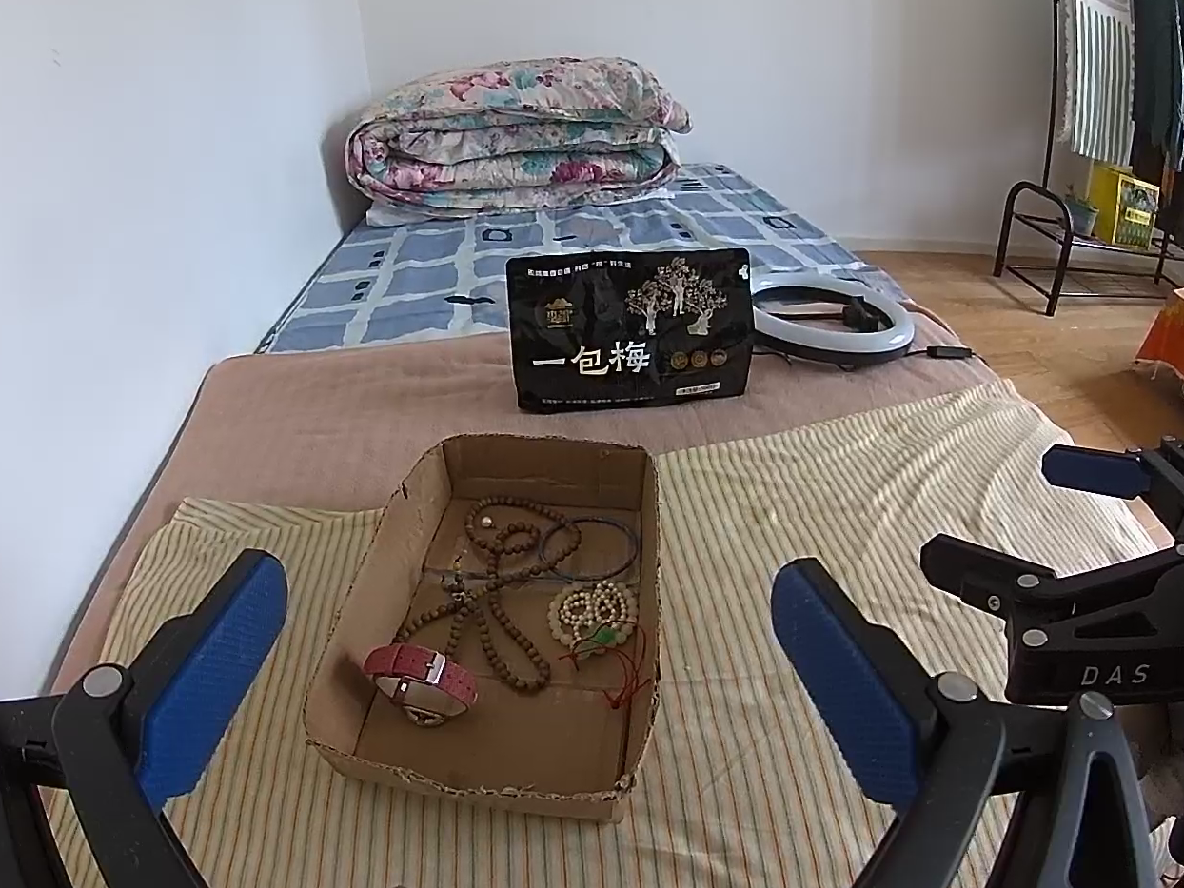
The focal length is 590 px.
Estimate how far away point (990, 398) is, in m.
0.50
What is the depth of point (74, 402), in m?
0.42
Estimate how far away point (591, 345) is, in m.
0.55
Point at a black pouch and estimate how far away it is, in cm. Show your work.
Position in the image: (630, 330)
Endpoints: (510, 336), (754, 320)
Span in pixels = sqrt((754 - 510)**2 + (336 - 320)**2) = 245 px
Physical span ~ 23.7 cm
Distance = focal length * physical span / span in pixels = 590 * 23.7 / 245 = 57.1 cm
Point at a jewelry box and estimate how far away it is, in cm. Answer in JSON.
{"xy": [621, 792], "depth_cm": 21.3}
